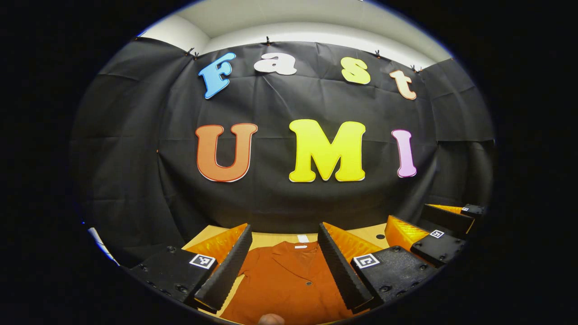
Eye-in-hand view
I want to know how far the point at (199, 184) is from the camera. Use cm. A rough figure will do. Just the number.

61

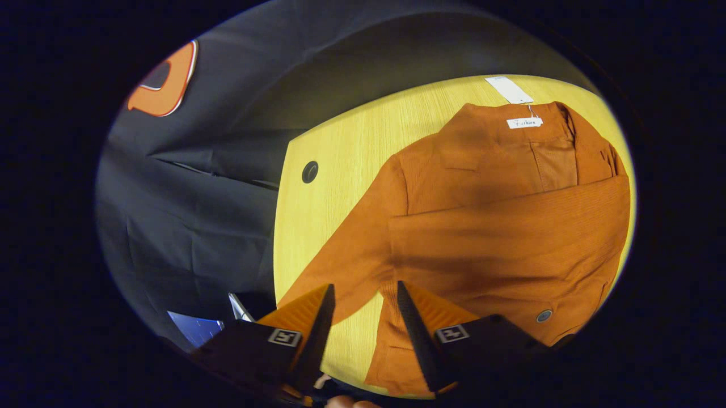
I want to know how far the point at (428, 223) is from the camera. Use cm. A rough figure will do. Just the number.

20

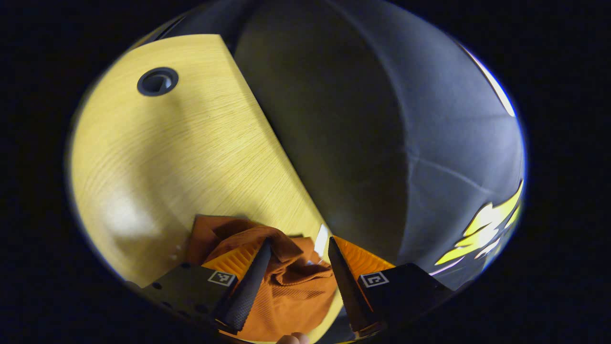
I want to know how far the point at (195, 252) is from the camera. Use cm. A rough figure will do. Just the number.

10

